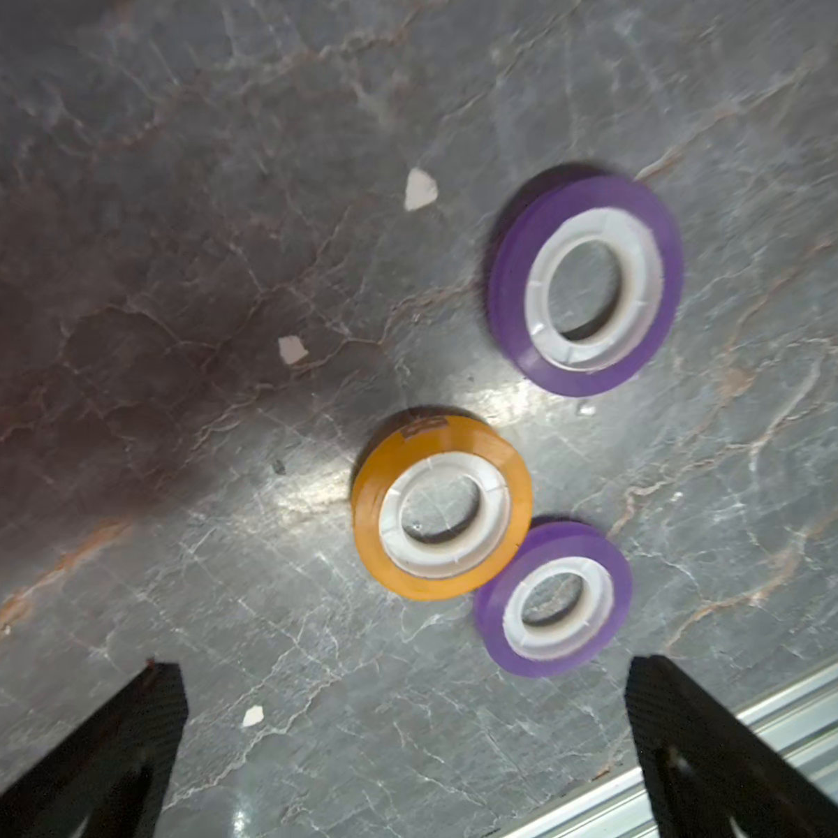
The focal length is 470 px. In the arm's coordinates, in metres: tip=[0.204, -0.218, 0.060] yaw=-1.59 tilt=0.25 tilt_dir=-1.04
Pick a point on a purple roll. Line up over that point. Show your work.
Purple roll: at (563, 548)
Going straight down, the gripper lands at: (374, 550)
Gap right in the image ≈ 0.060 m
Gap up in the image ≈ -0.009 m
Image right, in the arm's axes = (cos(yaw), sin(yaw)) = (cos(-1.59), sin(-1.59)) = (-0.019, -1.000)
Image up, in the arm's axes = (-sin(yaw), cos(yaw)) = (1.000, -0.019)
Move = gap right × image right + gap up × image up = 0.060 × (-0.019, -1.000) + (-0.009) × (1.000, -0.019) = (-0.010, -0.060) m
Goal = tip + move = (0.204, -0.218) + (-0.010, -0.060) = (0.194, -0.278) m
Length of the move = √((-0.010)² + (-0.060)²) = 0.061 m
Lined up already (within 0.02 m)? 0.061 ≥ 0.02, so no
